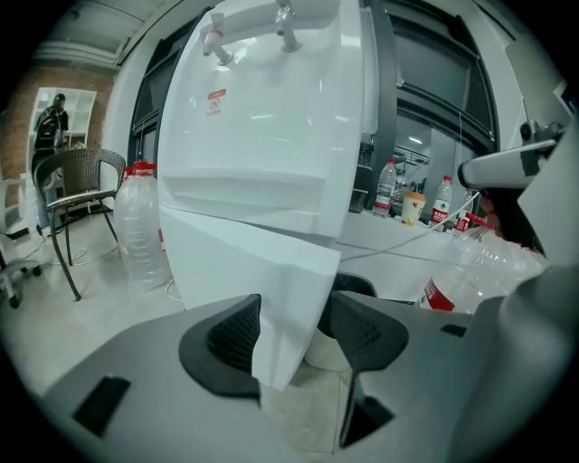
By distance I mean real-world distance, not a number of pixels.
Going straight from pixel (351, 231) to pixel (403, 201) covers 241 mm.
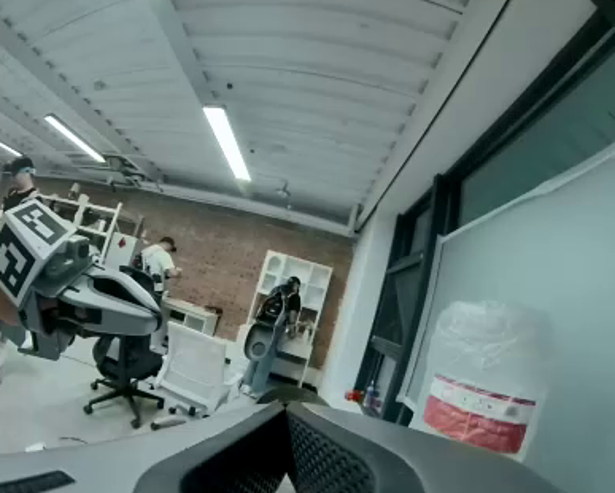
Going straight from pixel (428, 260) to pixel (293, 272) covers 2204 mm.
